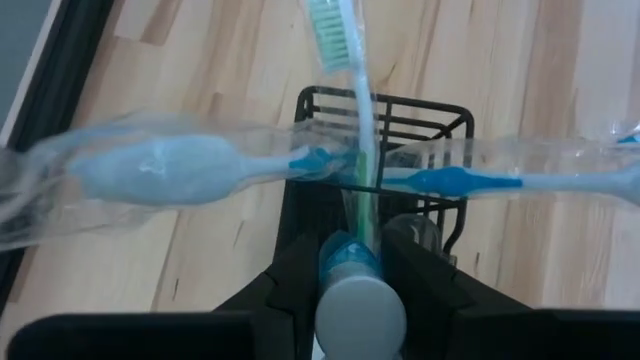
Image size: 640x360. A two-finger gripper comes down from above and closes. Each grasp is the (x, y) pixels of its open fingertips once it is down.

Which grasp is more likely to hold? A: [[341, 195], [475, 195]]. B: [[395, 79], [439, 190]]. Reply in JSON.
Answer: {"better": "B", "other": "misses"}

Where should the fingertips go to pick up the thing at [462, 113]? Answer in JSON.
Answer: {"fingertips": [[342, 129], [473, 134]]}

